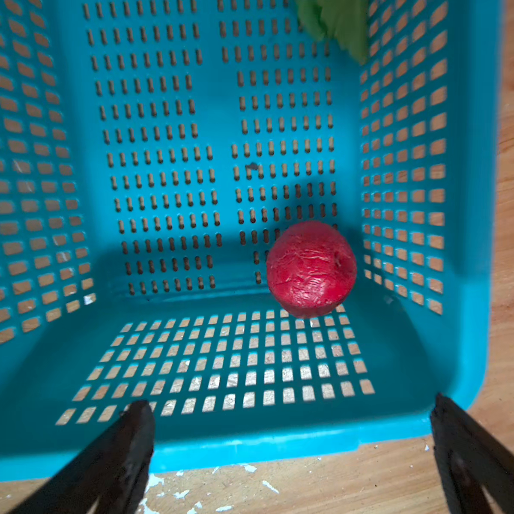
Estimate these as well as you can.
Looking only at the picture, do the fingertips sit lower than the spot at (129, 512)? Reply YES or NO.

NO

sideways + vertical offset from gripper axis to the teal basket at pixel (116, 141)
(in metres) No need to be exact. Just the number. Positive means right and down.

-0.13, -0.06

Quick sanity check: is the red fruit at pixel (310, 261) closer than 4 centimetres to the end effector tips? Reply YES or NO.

NO

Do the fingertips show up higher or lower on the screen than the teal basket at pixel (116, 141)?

lower

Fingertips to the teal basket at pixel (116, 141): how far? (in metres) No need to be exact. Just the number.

0.21

